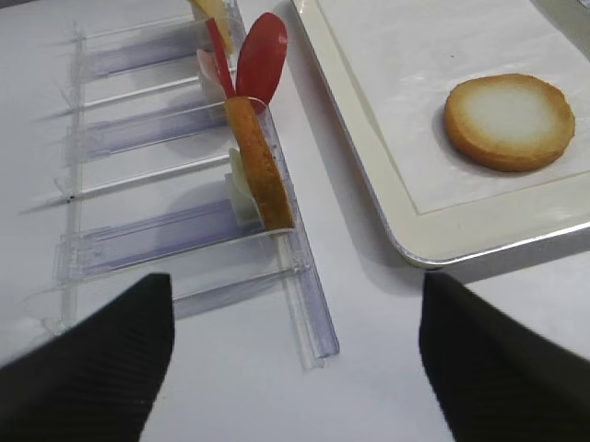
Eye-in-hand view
[request] need to line the fingers up with the tray at (462, 232), which way, left or right?
[reply] Right
[request] Would the tray at (462, 232) remain out ahead of the end effector after it moves 30 centimeters forward?
[reply] No
